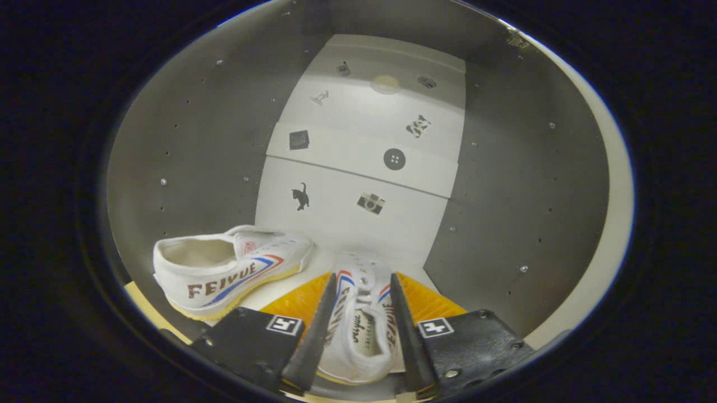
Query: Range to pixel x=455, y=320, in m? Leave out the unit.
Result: 0.063
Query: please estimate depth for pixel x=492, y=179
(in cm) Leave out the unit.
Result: 18.4
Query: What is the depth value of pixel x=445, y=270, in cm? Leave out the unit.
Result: 23.7
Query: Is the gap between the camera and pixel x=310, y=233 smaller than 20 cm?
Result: no
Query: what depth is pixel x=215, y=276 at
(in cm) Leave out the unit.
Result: 10.0
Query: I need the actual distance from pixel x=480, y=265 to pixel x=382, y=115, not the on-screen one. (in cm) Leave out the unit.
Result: 30.0
